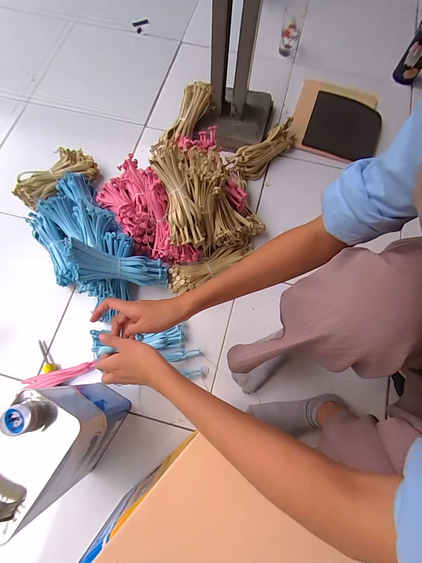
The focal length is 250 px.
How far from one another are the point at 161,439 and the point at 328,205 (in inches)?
21.29

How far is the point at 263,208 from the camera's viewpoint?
2.401 feet

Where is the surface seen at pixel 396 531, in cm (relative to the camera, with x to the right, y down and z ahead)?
(11.4, 15.3, 14.0)

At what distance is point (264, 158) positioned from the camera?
0.737 metres

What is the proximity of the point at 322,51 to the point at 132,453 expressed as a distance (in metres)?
1.474

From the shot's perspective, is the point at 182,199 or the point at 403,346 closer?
the point at 403,346

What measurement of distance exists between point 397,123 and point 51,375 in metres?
1.199

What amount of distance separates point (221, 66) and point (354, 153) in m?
0.570

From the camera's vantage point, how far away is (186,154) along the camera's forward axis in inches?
22.26

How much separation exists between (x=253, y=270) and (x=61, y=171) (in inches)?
24.95

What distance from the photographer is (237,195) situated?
63.0 cm

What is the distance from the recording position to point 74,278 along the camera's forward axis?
0.517 meters

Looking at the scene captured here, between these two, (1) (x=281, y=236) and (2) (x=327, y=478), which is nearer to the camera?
(2) (x=327, y=478)

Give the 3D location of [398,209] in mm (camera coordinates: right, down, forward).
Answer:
(178, -66, 249)

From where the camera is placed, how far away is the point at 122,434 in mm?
527

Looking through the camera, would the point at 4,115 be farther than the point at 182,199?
Yes

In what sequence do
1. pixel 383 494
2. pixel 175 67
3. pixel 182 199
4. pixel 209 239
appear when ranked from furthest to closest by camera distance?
pixel 175 67, pixel 209 239, pixel 182 199, pixel 383 494

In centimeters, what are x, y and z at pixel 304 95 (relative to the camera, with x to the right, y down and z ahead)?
(28.0, -54.6, 81.8)

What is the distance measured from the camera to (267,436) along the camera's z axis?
211mm

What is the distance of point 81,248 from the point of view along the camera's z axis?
1.736 feet

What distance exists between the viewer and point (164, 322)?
1.118 ft

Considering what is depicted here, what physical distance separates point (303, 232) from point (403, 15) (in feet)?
4.452

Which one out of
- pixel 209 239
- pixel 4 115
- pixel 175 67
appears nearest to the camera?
pixel 209 239
